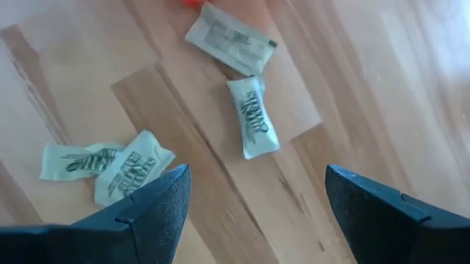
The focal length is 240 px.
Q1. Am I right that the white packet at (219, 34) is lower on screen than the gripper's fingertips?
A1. no

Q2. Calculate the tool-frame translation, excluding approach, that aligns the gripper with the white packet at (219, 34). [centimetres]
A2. 2.5 to the left, 6.2 up

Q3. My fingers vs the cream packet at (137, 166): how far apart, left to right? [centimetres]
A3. 8.2 to the left

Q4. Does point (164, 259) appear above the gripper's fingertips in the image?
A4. no

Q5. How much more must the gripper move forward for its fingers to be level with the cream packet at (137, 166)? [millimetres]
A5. 55

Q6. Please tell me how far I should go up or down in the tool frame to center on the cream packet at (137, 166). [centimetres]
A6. 2.6 down

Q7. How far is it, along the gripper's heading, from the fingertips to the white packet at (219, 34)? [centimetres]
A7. 9.7

